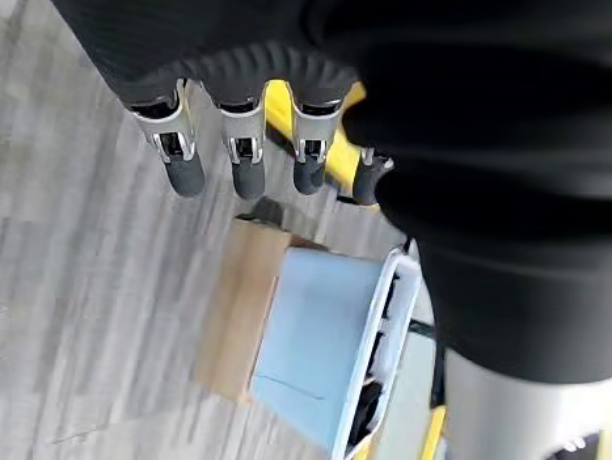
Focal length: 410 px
Please tell me the depth of the point at [81, 262] as seen from the camera. -> I'd say 628 mm.
how far apart the point at [79, 307] and the point at [55, 308] -> Looks like 39 mm.
Is the point at [79, 307] farther from the camera than the point at [354, 140], or is it the other way around? -> The point at [79, 307] is farther.
Which is farther from the spot the photo was taken from, the point at [55, 308] or the point at [387, 165]? -> Farther: the point at [55, 308]
The point at [106, 235] or the point at [232, 313]: which one is farther away from the camera? -> The point at [232, 313] is further.
What is the true 3D distance from the point at [354, 140] to the point at [232, 313]? -> They're about 848 mm apart.
distance the point at [106, 235] and the point at [387, 165] -> About 620 mm apart.
